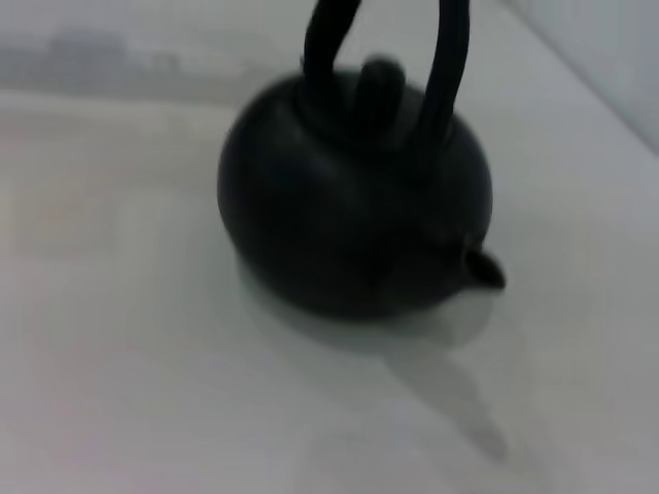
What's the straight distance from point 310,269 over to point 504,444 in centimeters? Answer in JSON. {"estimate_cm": 11.0}
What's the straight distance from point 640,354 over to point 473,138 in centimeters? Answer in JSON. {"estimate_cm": 14.5}
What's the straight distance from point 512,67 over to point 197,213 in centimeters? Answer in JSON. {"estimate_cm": 35.5}
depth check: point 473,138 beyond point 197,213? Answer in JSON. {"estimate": false}
